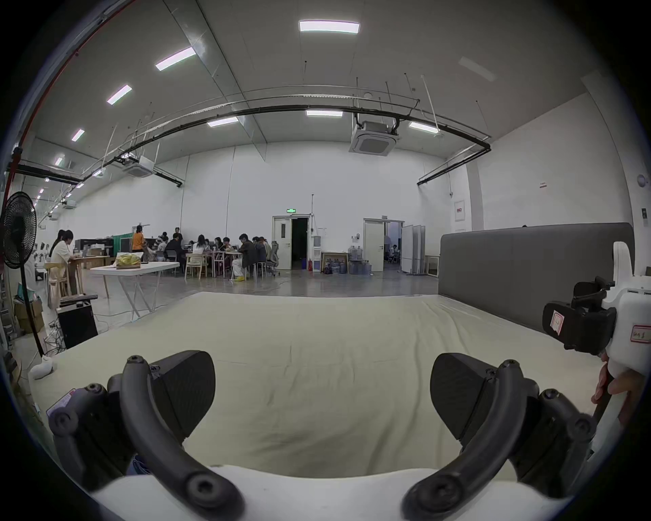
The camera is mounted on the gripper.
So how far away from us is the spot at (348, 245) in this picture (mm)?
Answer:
7456 mm.
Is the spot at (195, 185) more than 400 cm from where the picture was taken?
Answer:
Yes.
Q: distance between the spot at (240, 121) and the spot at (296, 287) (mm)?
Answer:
5106 mm.
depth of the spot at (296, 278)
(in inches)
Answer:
221.8 in.
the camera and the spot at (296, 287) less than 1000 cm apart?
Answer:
Yes.
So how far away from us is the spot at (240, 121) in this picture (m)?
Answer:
4.359 m.
